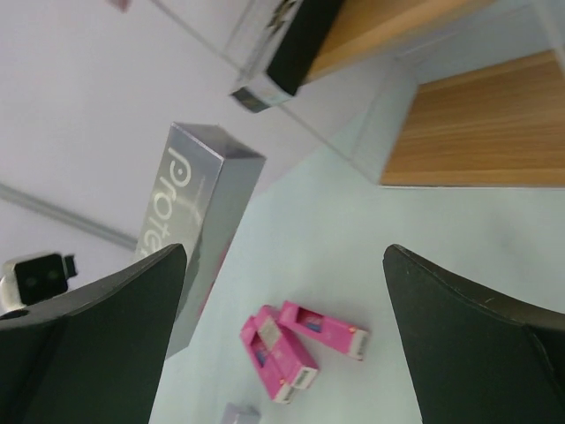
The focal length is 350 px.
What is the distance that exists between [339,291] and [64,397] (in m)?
0.476

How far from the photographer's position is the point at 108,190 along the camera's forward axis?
0.873 m

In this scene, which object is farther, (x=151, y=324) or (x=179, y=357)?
(x=179, y=357)

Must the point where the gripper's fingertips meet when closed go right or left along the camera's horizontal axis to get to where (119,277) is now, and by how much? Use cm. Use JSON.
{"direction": "left", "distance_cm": 5.0}

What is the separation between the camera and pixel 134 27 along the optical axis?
576mm

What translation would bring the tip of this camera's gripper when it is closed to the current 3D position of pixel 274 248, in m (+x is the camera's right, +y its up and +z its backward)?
(-0.022, -0.054, -0.566)

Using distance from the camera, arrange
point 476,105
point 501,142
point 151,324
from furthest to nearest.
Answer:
point 476,105 > point 501,142 > point 151,324

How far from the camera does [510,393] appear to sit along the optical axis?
2.64 inches

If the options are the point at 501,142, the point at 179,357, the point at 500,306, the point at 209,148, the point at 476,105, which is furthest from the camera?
the point at 179,357

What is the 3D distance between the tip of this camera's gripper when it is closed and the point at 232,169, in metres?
0.061

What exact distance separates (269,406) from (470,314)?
0.530 metres

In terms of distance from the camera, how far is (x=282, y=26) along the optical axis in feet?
1.141

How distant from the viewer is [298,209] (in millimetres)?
713

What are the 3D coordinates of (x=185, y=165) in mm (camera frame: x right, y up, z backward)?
(-55, 27, -190)

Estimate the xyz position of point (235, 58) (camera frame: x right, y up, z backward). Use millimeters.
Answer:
(-60, 183, -404)

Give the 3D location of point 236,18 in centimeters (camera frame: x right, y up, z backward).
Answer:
(-8.3, 32.3, -56.6)

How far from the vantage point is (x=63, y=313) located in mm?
78

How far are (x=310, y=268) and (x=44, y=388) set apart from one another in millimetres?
546

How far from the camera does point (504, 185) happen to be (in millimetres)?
391

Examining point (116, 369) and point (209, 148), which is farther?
point (209, 148)

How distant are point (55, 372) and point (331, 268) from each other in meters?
0.510

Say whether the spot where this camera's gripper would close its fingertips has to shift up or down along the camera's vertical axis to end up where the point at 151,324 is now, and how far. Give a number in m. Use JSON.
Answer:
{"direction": "down", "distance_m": 0.020}

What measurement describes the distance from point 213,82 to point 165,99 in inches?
4.17

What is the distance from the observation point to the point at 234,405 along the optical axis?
23.04 inches

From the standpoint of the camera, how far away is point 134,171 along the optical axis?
82.6 centimetres

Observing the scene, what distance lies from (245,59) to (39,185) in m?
0.738

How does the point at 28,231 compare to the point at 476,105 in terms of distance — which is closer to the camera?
the point at 476,105
